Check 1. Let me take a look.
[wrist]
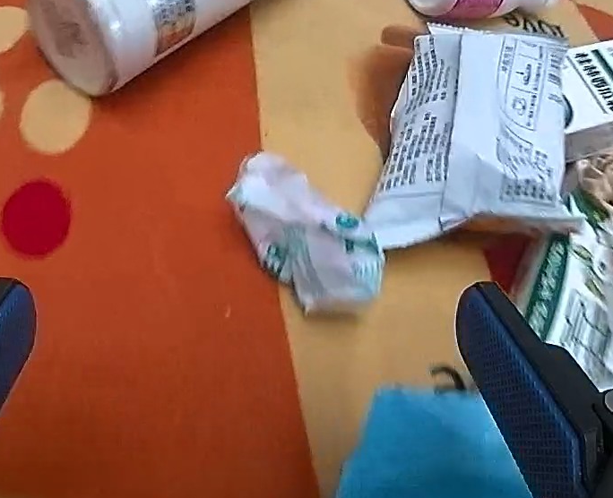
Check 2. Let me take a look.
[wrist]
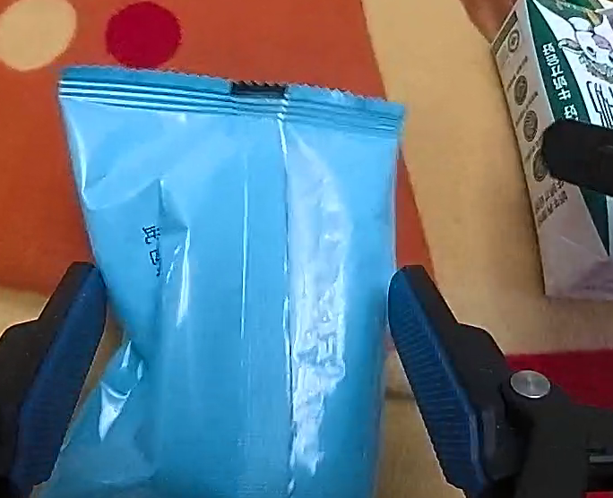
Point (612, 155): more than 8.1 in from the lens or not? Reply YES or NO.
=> NO
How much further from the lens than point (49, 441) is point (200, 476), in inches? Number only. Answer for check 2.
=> 1.0
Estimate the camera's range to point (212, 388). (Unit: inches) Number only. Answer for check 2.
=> 4.3
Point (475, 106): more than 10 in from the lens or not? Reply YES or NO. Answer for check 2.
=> NO
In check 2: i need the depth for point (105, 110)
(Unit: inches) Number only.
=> 4.6
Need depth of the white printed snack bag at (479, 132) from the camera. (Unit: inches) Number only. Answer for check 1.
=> 7.8
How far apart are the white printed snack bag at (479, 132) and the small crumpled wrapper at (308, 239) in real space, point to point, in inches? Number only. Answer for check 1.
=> 3.1
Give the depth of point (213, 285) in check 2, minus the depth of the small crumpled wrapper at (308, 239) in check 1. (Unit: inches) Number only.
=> -2.6
